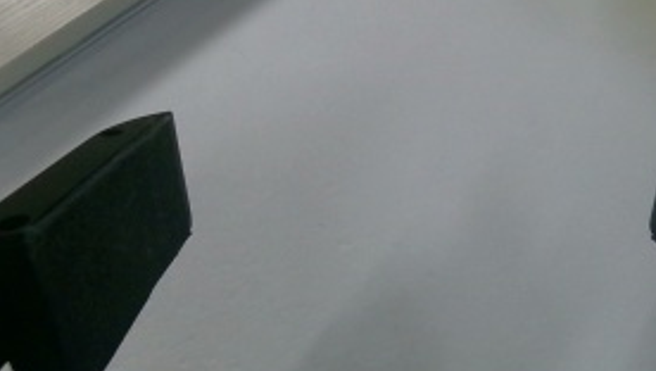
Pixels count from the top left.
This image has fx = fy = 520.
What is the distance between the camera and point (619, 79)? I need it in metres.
about 0.180 m
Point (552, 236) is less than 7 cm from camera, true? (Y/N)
N
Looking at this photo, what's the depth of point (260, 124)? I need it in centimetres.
about 19.3 cm
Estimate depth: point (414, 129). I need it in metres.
about 0.182 m
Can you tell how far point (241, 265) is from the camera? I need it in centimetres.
about 16.6 cm
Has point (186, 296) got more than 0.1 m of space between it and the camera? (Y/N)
Y
